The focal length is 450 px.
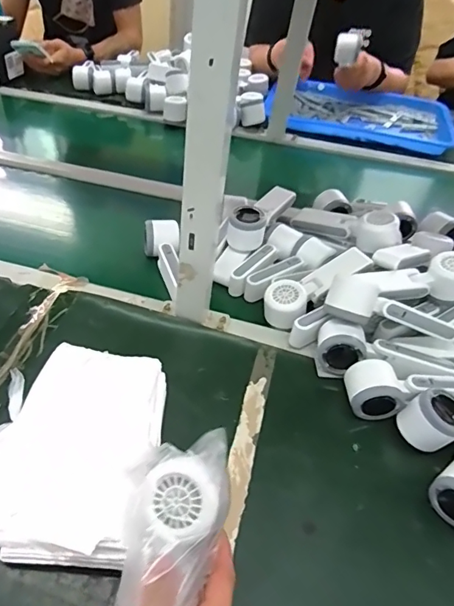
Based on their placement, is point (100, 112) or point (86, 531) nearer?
point (86, 531)

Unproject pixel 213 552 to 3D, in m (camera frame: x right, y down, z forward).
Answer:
(-0.011, 0.180, 0.314)

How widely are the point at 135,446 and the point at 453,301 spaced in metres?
0.484

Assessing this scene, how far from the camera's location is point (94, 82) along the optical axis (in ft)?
4.088

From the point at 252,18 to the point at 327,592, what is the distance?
163.5 cm

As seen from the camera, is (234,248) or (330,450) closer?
(330,450)

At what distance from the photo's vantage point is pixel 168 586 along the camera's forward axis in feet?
0.949

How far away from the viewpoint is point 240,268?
69.6cm

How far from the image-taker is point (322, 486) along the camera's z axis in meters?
0.489

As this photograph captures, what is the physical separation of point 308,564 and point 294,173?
1.193m

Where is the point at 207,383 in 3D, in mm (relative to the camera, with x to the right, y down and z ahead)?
(-27, 104, 568)

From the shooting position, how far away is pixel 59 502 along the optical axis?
39.8cm

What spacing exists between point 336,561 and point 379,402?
185mm

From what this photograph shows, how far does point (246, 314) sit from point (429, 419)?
0.289 metres

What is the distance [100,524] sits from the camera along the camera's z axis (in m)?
0.388

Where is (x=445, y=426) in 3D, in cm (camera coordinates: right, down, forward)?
(23.5, 13.7, 51.6)

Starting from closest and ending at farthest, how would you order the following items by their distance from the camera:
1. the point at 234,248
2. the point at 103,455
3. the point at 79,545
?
the point at 79,545 → the point at 103,455 → the point at 234,248

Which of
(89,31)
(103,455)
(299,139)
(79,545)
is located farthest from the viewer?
(89,31)

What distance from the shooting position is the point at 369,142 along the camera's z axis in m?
1.170

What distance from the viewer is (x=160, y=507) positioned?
12.09 inches

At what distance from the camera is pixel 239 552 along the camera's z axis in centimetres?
42.6

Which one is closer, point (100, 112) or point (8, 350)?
point (8, 350)

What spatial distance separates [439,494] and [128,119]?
1154 millimetres
